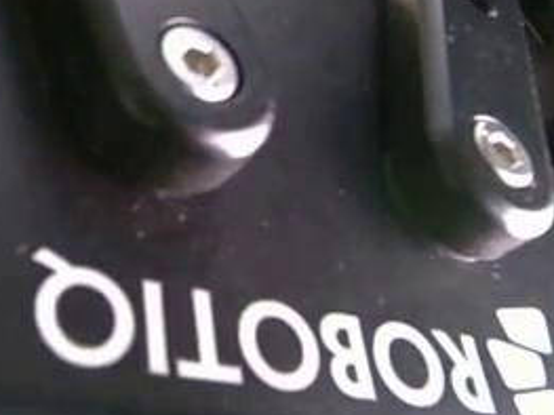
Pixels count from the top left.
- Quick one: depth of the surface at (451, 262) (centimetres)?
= 9.3
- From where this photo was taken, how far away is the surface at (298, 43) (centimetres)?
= 9.6
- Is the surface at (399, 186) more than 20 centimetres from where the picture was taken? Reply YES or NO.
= NO.
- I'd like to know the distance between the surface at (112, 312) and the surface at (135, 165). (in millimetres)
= 13
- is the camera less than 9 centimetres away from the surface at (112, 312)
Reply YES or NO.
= YES.
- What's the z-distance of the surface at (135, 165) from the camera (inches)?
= 2.8
